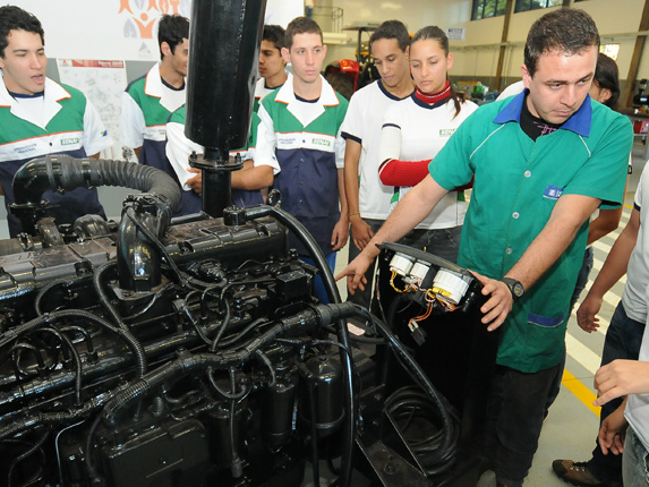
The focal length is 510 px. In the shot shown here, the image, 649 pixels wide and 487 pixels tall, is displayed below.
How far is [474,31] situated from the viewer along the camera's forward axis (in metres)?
18.9

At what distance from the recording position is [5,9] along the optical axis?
2.57 meters

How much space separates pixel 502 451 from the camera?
1.90 meters

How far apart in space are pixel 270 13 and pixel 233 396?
3.64 metres

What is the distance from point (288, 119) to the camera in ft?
9.80

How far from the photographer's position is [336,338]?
1576 millimetres

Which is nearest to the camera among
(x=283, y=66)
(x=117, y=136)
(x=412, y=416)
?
(x=412, y=416)

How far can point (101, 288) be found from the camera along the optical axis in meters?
1.27

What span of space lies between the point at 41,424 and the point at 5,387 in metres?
0.14

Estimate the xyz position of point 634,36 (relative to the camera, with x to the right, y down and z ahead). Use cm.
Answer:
(721, -474, 1215)

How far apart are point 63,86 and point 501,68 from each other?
1631cm

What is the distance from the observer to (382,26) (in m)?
2.98

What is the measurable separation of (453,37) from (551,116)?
5.68 meters

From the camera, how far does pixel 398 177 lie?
8.72ft

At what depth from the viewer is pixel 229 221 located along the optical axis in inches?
66.4

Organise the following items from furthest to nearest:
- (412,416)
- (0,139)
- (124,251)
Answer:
(0,139) → (412,416) → (124,251)

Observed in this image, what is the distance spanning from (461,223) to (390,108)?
0.73m

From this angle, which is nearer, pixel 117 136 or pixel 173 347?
pixel 173 347

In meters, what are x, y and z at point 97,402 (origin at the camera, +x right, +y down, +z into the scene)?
(-0.52, 0.37, 1.14)

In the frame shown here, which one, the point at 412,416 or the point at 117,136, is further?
the point at 117,136

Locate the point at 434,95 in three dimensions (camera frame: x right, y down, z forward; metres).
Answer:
(0.58, -0.76, 2.74)

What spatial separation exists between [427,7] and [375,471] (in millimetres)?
19050

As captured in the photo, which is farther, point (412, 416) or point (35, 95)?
point (35, 95)
